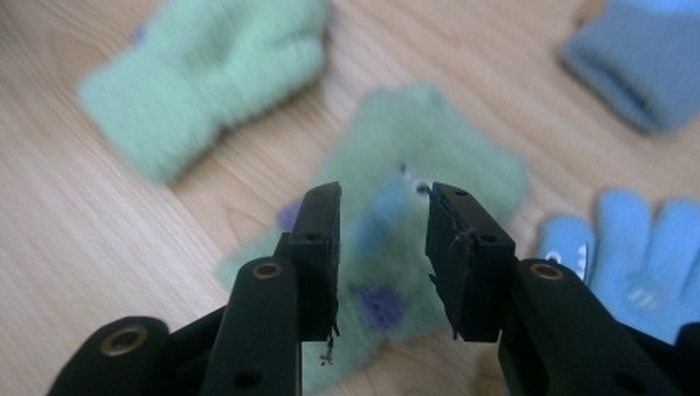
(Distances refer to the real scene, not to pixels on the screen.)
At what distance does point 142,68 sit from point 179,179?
4.7 cm

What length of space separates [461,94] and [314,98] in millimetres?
66

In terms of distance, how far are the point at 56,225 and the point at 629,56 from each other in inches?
9.70

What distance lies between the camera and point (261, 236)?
0.474 ft

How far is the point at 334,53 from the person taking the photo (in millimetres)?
168

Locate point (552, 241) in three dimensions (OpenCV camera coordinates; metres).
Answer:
(0.078, 0.017, 0.137)

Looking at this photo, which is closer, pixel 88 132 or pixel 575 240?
pixel 575 240

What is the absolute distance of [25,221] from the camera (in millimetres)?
146

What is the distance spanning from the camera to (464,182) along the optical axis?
5.50 inches

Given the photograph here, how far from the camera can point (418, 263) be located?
129 millimetres

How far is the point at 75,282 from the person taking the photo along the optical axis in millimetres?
140

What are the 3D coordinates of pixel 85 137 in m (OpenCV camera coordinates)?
(-0.116, -0.026, 0.156)

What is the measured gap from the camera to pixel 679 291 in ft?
0.423

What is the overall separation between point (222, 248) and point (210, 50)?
0.080 meters

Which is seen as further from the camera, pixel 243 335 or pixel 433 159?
pixel 433 159

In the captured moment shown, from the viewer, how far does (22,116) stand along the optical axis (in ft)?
0.523

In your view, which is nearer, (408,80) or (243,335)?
(243,335)
